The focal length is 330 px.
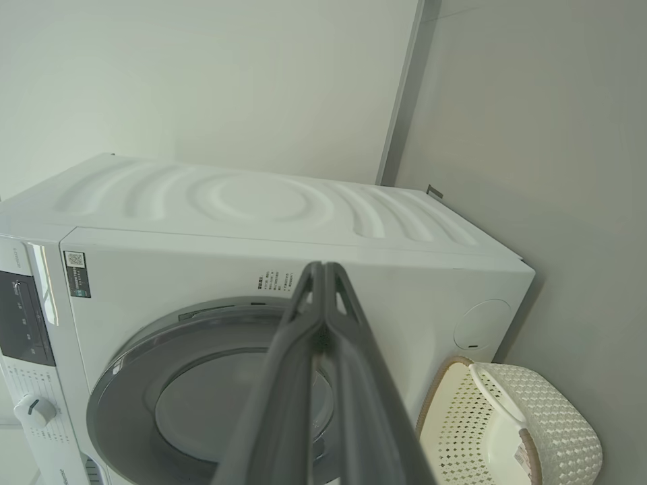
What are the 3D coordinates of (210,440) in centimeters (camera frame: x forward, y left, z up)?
(51.6, 18.7, -32.8)

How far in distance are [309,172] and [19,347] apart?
897 millimetres

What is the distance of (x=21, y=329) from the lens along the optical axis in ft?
1.277

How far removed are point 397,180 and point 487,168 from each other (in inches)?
15.35

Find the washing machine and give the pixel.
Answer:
(259, 203)

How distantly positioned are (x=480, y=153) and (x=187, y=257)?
60.0 cm

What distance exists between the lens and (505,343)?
0.561 meters

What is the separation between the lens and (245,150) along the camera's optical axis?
107.4 centimetres

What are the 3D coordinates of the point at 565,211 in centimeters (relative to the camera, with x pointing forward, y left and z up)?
(50.2, -35.5, 4.6)

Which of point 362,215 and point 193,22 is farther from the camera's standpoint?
point 193,22

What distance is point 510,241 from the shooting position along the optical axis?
1.927ft

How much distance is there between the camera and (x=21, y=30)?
842 millimetres

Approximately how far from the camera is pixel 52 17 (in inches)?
33.59

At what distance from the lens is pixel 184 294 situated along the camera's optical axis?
42.0cm

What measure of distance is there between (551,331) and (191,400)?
544mm

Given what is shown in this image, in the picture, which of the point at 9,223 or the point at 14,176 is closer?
the point at 9,223

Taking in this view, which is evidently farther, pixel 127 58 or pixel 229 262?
pixel 127 58

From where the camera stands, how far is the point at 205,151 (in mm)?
1044
